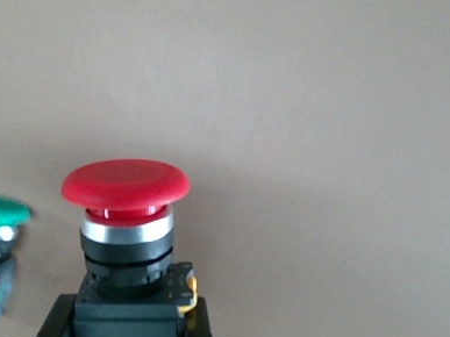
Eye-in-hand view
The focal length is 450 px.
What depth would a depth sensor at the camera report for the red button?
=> Approximately 13 centimeters.
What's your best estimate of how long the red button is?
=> About 4 centimeters, I think.
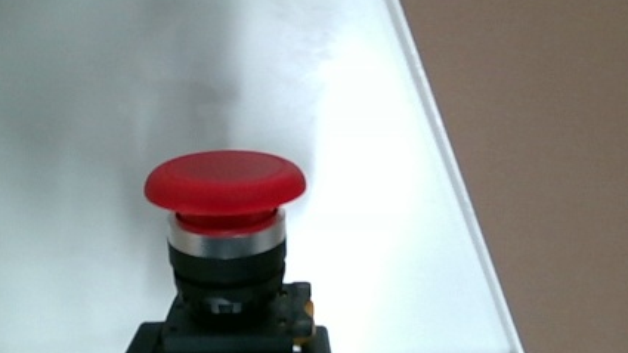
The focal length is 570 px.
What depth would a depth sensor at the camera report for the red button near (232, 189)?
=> Approximately 13 centimeters.
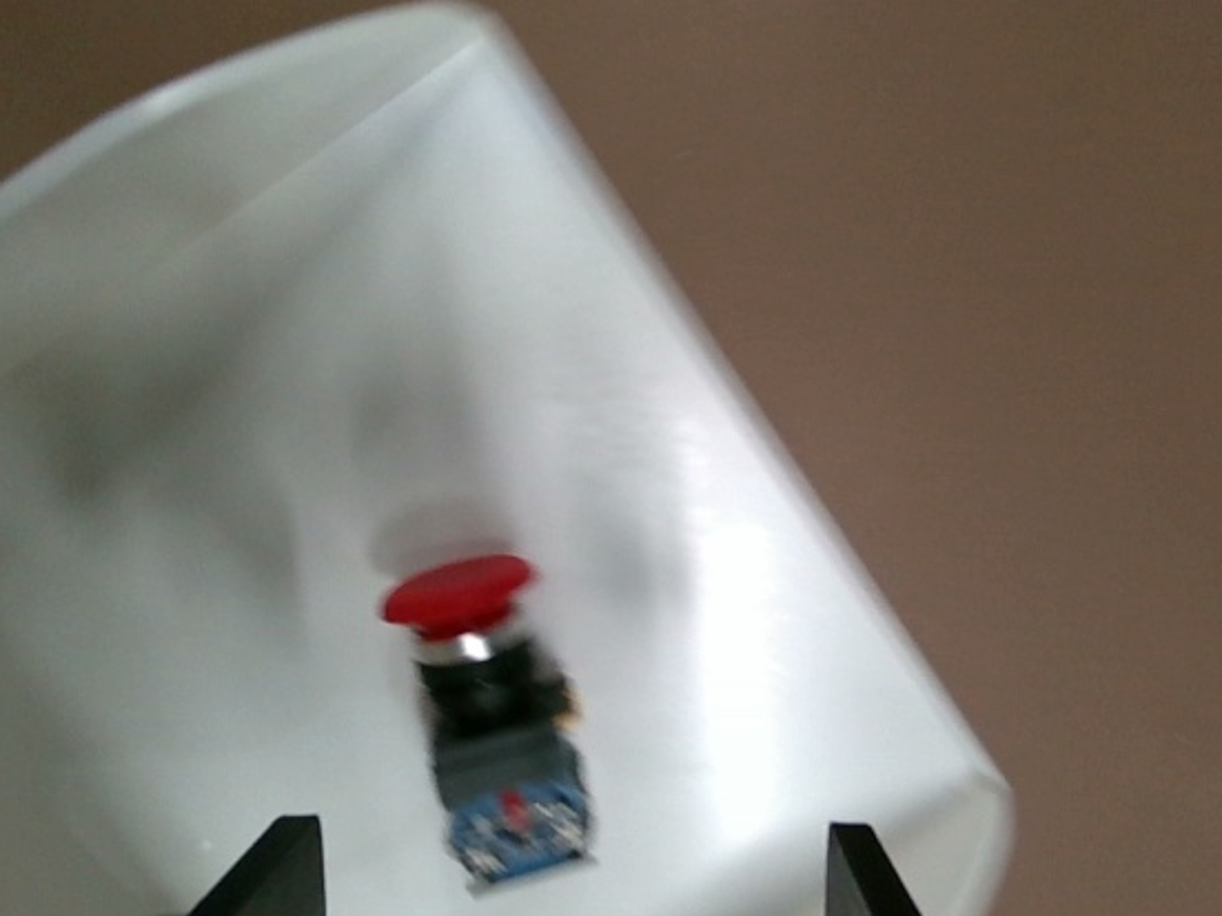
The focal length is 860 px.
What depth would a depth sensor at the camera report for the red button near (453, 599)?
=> Approximately 24 centimeters.
